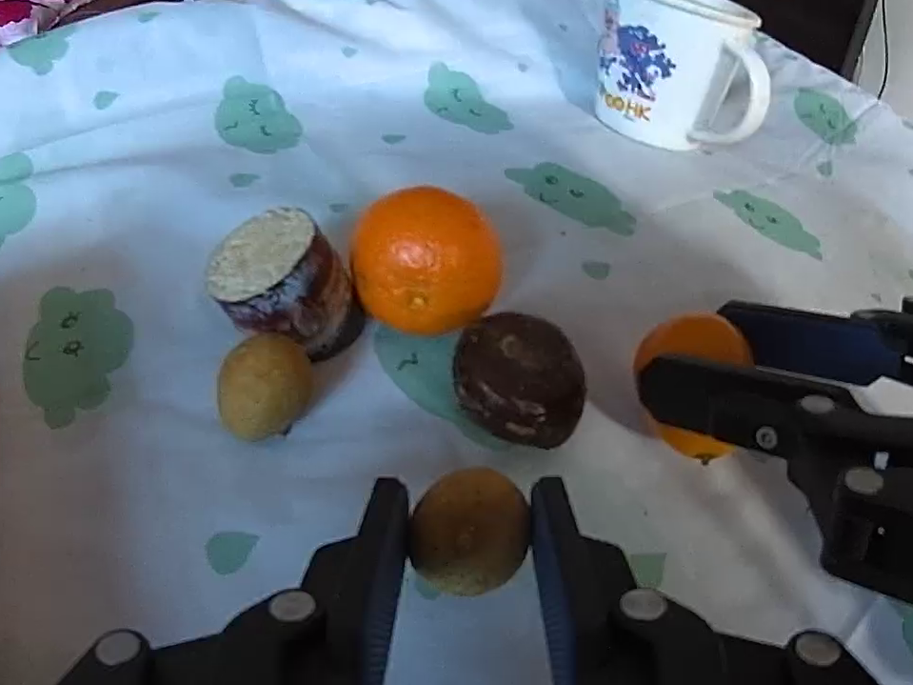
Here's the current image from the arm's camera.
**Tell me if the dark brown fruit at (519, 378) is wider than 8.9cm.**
no

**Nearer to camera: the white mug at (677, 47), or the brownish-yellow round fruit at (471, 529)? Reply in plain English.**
Looking at the white mug at (677, 47) and the brownish-yellow round fruit at (471, 529), what sits nearer the lens is the brownish-yellow round fruit.

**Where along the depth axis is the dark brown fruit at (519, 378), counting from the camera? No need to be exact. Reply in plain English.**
From the viewpoint of this photo, the dark brown fruit at (519, 378) is 15cm away.

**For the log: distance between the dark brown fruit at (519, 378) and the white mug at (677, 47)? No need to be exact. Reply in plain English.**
The straight-line distance between the dark brown fruit at (519, 378) and the white mug at (677, 47) is 24cm.

